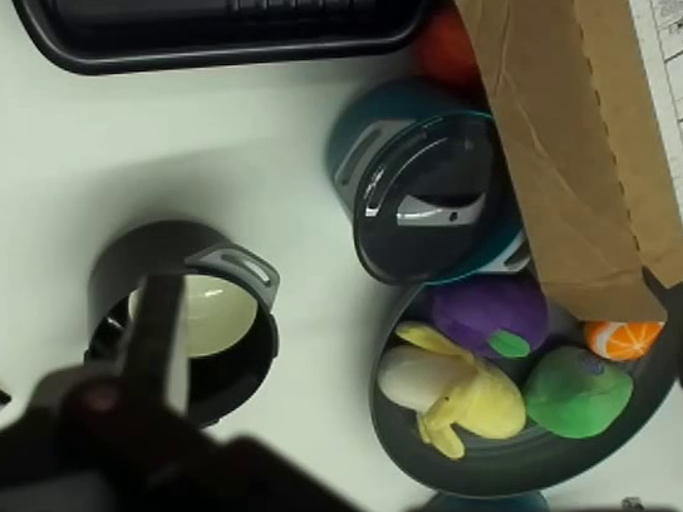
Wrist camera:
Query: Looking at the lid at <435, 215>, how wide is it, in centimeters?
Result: 9.5 centimeters, roughly.
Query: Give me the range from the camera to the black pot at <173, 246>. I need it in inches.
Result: Looks like 21.9 inches.
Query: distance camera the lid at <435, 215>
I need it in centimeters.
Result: About 51.2 centimeters.
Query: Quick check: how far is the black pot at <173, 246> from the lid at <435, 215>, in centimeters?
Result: Around 15.6 centimeters.
